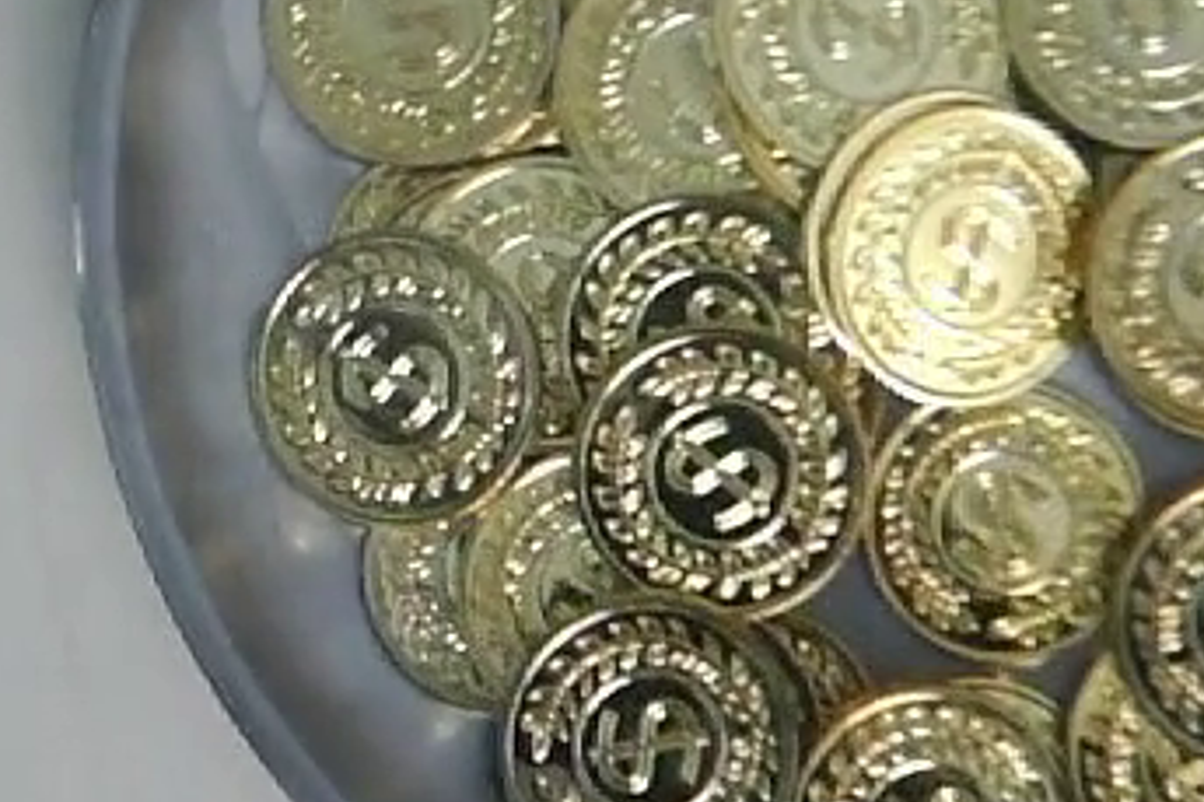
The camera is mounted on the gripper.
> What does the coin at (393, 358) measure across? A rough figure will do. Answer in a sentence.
A gripper closing on the coin at (393, 358) needs an opening of about 3 centimeters.
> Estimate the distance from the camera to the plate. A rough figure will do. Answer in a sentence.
From the viewpoint of this photo, the plate is 20 centimeters away.
